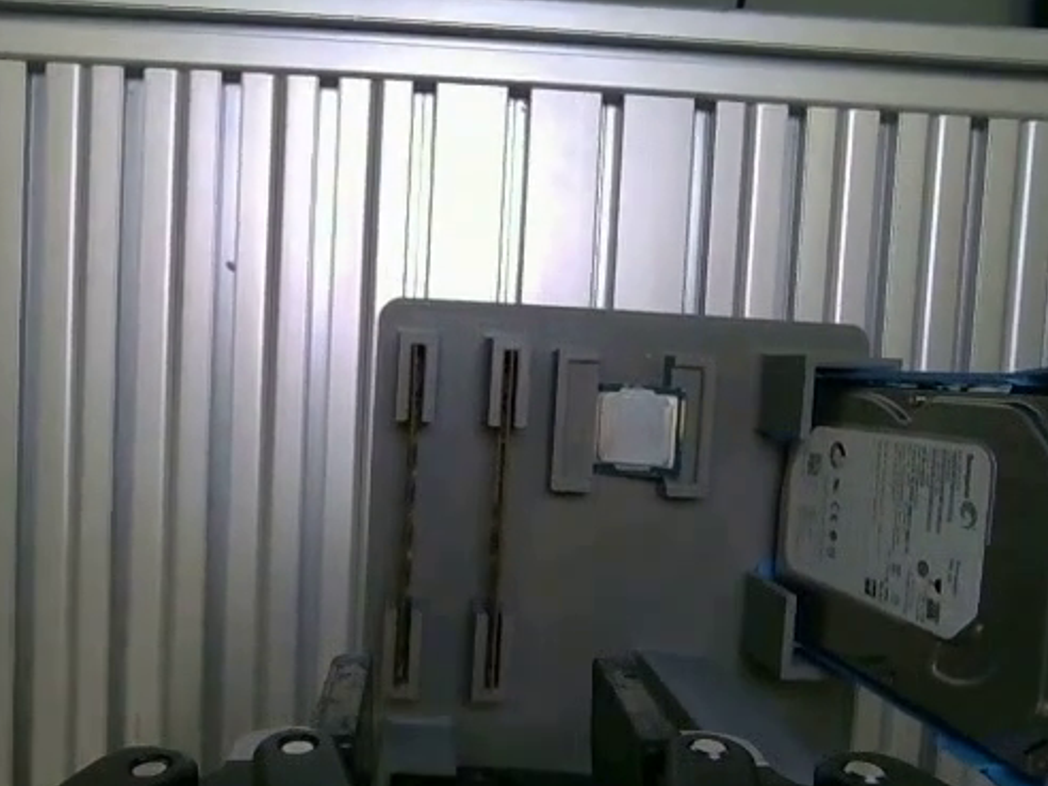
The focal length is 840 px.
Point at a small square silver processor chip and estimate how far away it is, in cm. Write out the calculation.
Position in the image: (637, 429)
Edges: (635, 472), (640, 389)
Apparent size = sqrt((640 - 635)**2 + (472 - 389)**2) = 83 px
Actual size ~ 3.4 cm
Depth = focal length * actual size / apparent size = 840 * 3.4 / 83 = 34.4 cm
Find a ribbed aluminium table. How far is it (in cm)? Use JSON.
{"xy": [60, 429], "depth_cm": 34.8}
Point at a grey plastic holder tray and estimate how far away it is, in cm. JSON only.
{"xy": [593, 599], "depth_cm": 35.3}
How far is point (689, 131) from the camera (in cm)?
35.1
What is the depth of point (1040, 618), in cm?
21.4
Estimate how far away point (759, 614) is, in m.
0.340
